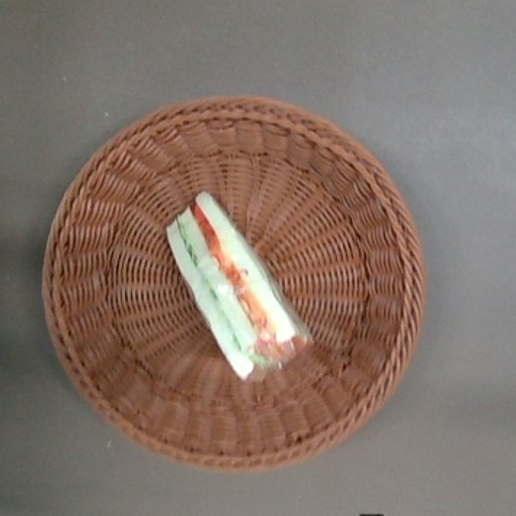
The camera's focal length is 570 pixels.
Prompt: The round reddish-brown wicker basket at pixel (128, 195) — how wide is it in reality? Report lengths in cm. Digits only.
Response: 28.9

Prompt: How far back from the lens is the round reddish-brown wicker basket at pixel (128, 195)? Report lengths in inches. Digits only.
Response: 17.7

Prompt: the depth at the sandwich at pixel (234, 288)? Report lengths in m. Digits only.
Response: 0.385

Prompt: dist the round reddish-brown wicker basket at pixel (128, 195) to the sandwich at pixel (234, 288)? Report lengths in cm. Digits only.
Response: 13.5

